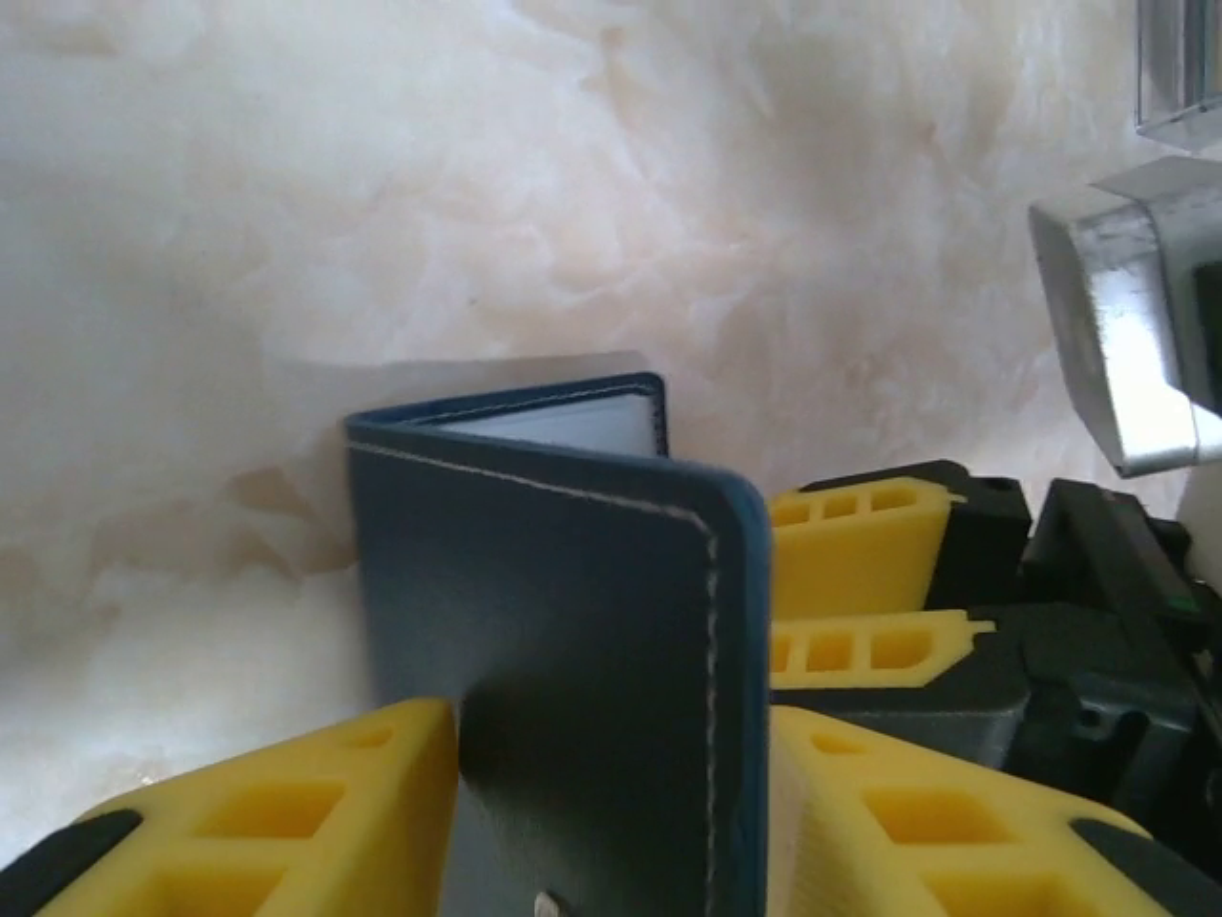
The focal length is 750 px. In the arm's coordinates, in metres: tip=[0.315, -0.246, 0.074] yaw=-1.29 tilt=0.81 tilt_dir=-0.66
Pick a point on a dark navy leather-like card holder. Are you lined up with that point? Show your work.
Dark navy leather-like card holder: at (566, 581)
Going straight down, the gripper lands at: (396, 644)
Gap right in the picture ≈ -0.013 m (measured in the arm's xy plane; from this camera angle, the point appears right of the landing spot)
Gap up in the picture ≈ 0.023 m
Picture right, in the arm's axes = (cos(yaw), sin(yaw)) = (cos(-1.29), sin(-1.29)) = (0.277, -0.961)
Picture up, in the arm's axes = (-sin(yaw), cos(yaw)) = (0.961, 0.277)
Move = gap right × picture right + gap up × picture up = -0.013 × (0.277, -0.961) + 0.023 × (0.961, 0.277) = (0.019, 0.019) m
Target = tip + move = (0.315, -0.246) + (0.019, 0.019) = (0.334, -0.227) m
Length of the move = √(0.019² + 0.019²) = 0.027 m
Lined up (within 0.02 m)? 0.027 ≥ 0.02, so no
